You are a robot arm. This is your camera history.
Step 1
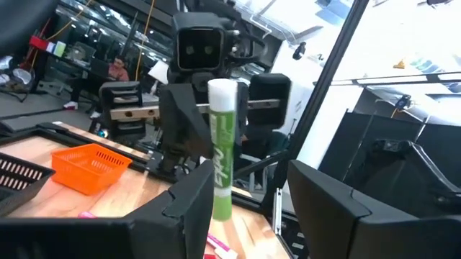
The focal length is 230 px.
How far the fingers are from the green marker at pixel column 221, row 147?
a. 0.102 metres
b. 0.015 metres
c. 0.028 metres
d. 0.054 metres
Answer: d
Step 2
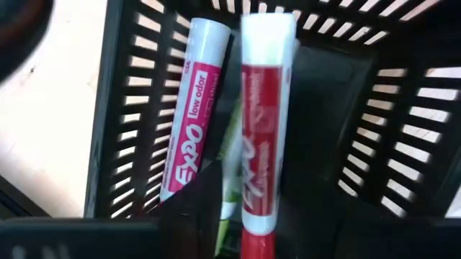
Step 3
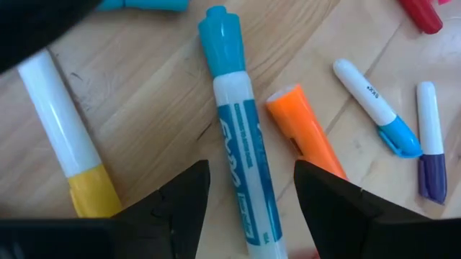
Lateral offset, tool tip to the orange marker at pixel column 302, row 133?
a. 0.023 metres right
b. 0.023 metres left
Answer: a
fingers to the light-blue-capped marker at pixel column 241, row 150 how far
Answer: 0.019 metres
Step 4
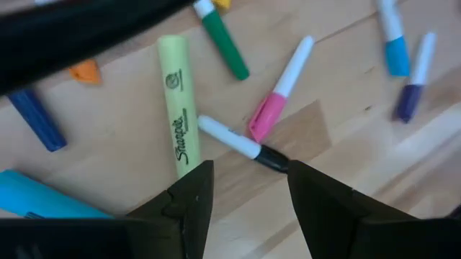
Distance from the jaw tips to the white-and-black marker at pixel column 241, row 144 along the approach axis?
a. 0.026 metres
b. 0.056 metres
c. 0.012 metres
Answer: b
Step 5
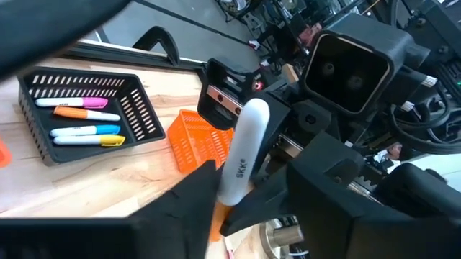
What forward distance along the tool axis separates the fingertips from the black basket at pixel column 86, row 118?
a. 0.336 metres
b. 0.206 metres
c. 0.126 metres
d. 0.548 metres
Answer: b
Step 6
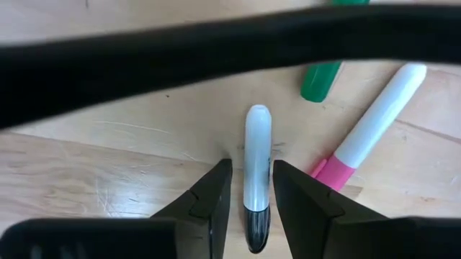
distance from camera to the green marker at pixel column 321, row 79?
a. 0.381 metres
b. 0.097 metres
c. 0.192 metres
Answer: b
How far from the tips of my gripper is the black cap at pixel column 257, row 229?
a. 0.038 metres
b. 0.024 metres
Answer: a
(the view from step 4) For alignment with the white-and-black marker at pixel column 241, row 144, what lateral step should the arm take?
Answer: 0.004 metres left
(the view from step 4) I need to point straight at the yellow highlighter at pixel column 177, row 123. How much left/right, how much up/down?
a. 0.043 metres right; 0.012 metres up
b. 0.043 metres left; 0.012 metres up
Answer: b
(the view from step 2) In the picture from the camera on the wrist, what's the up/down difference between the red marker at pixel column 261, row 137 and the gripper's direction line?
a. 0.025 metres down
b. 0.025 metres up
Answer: b
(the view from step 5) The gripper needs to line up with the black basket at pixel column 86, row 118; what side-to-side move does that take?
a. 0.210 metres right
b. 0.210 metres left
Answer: b
